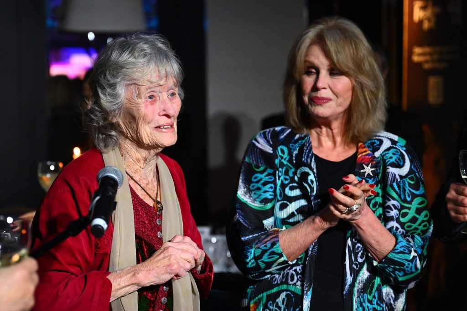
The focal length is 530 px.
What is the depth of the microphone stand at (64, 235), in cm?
125.8
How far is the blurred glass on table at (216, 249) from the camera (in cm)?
340.0
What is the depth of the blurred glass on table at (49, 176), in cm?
283.0
